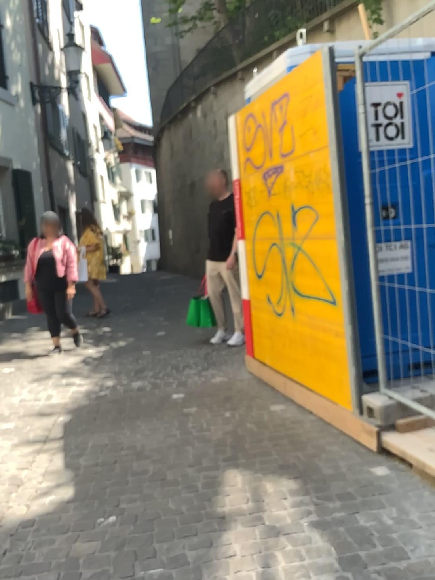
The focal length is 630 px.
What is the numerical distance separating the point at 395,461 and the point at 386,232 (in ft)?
5.60

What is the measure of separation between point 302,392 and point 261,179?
1571mm

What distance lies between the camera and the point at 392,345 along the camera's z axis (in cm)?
440

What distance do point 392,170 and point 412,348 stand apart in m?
1.24

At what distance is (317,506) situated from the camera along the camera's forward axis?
280 cm

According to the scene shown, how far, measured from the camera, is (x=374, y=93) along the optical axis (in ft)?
13.9

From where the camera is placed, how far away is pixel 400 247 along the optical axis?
4342 mm

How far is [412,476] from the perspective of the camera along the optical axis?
117 inches

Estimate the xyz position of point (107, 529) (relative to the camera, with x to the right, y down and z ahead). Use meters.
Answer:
(-0.49, 1.06, 2.78)

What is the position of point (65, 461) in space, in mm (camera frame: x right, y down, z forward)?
(-894, 1007, 3712)

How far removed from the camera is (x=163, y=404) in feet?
15.2

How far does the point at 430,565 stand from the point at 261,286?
9.50 feet

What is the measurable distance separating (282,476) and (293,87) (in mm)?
2294

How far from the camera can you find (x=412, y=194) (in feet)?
14.2

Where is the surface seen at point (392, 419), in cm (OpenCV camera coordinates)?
(95, 71, 342)

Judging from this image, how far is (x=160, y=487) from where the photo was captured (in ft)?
10.4

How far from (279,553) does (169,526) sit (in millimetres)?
555

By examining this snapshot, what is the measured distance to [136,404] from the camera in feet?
15.5
